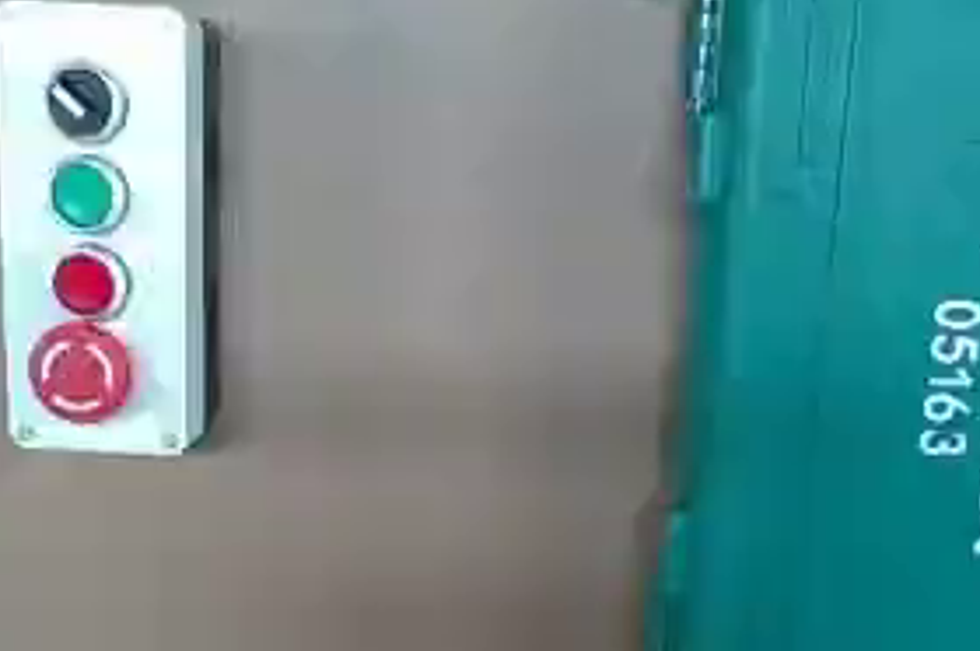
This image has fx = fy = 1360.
Sliding a ruler held flat across the picture from its bottom edge upward, which of the round green button at (89, 190) or the smaller red button at (89, 288) does the ruler reach first? Format: JSON
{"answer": "the smaller red button"}

In OpenGL-style texture coordinates with v = 0 at the bottom of the image, which has the smaller v, the round green button at (89, 190) or the smaller red button at (89, 288)? Format: JSON
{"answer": "the smaller red button"}

If someone accidentally deleted half the image and the round green button at (89, 190) vanished, which half went, left or right? Format: JSON
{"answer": "left"}

